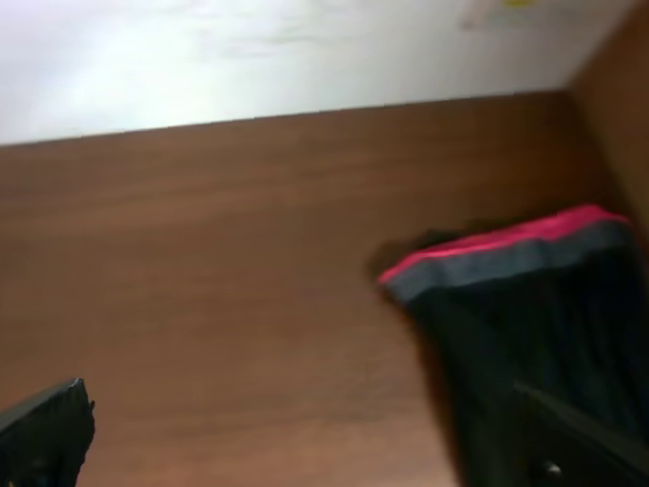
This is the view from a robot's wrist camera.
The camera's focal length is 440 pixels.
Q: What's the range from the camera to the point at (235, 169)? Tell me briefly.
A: About 0.593 metres.
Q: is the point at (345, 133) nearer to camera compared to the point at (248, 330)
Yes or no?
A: no
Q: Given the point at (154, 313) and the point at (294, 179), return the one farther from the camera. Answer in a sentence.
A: My answer is the point at (294, 179).
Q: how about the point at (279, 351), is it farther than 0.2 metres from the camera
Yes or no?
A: yes
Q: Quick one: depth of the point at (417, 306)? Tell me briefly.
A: 0.502 metres.
